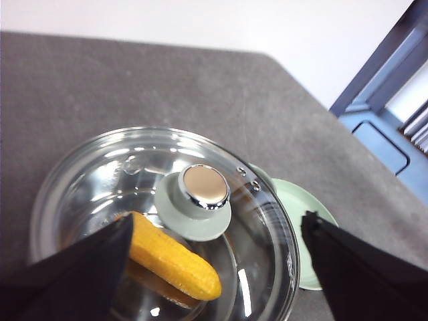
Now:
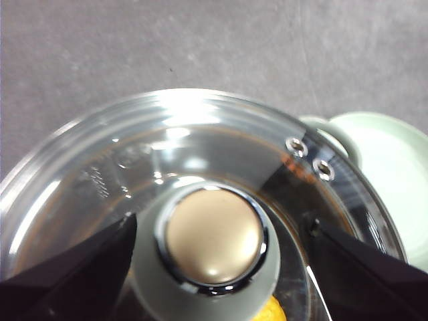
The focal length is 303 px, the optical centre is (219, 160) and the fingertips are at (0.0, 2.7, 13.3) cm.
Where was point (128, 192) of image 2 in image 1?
[122, 193]
